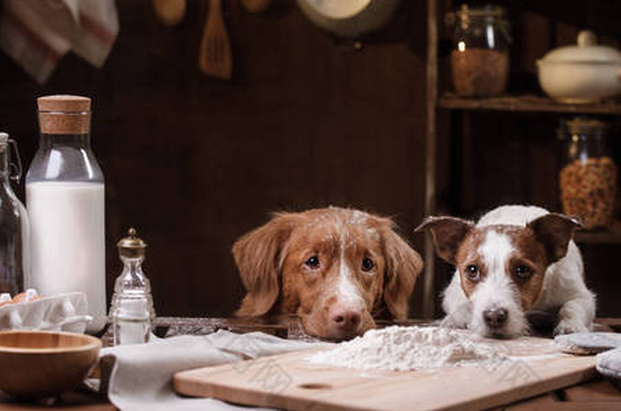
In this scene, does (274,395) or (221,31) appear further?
(221,31)

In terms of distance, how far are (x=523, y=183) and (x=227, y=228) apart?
42.7 inches

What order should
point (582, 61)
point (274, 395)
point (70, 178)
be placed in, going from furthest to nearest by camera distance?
1. point (582, 61)
2. point (70, 178)
3. point (274, 395)

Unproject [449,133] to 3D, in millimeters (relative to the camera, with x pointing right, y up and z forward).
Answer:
(495, 255, 3853)

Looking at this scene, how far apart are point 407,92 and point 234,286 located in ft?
3.12

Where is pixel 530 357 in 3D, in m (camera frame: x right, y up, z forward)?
(0.31, -0.21, 1.51)

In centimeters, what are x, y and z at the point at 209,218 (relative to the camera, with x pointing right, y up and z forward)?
(-37, -5, 398)

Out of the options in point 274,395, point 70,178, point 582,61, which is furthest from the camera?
point 582,61

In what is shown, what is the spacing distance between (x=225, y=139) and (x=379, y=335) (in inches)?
101

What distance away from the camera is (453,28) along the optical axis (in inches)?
138

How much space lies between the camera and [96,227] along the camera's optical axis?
1.74 meters

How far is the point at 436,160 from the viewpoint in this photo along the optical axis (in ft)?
11.7

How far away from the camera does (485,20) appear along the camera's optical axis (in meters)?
3.42

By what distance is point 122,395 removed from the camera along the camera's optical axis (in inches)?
52.5

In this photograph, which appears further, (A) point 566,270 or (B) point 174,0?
(B) point 174,0

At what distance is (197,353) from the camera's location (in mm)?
1433

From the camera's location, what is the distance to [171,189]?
397cm

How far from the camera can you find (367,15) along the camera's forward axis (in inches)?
146

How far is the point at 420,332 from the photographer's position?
1467 mm

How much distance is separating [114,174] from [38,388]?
2.68 meters

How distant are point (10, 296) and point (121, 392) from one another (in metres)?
0.44

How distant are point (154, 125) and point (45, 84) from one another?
0.41 meters

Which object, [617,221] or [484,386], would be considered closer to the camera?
[484,386]
